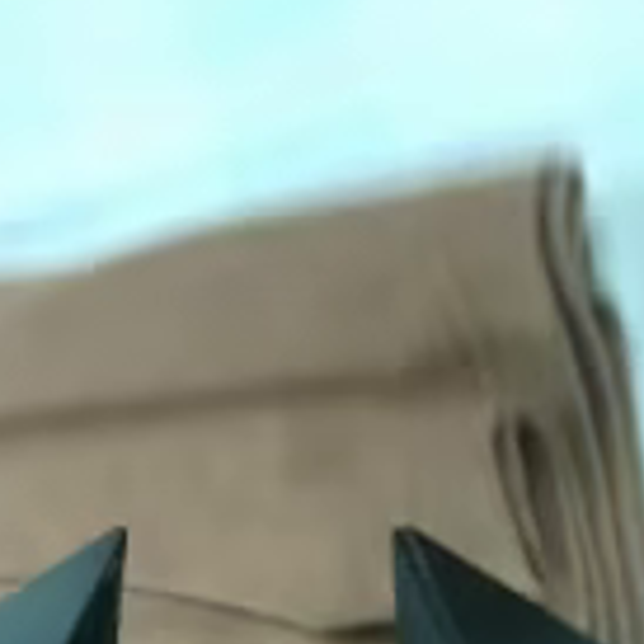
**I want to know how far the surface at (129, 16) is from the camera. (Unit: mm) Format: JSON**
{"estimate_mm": 239}

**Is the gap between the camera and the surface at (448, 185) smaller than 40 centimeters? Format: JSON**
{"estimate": true}

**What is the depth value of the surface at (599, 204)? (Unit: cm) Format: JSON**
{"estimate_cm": 18.9}

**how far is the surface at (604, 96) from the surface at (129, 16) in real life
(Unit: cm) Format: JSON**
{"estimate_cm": 11.0}

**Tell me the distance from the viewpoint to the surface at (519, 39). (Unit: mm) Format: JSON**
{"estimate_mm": 190}

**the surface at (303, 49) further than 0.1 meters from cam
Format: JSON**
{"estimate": true}

